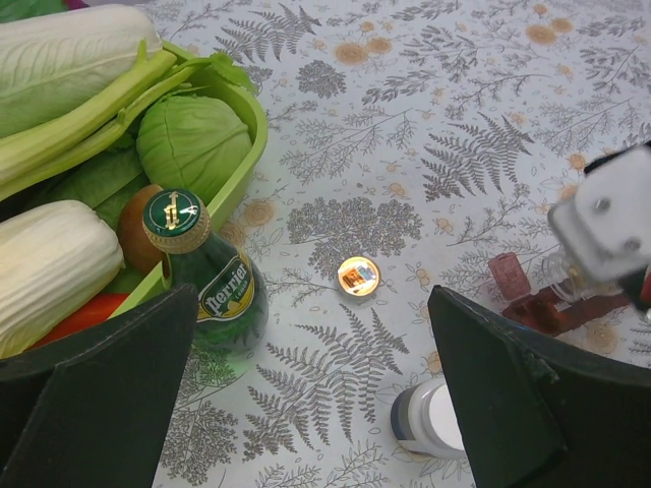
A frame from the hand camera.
If the jaws kept going straight ahead, would they pass within 0.041 m of the Perrier bottle? True or false?
Answer:
false
distance from fingertips to the round shiny lid @ (358, 273)? Round it.
Answer:
around 0.21 m
Approach-axis distance from fingertips to the Perrier bottle, please. Round it.
Answer:
around 0.04 m
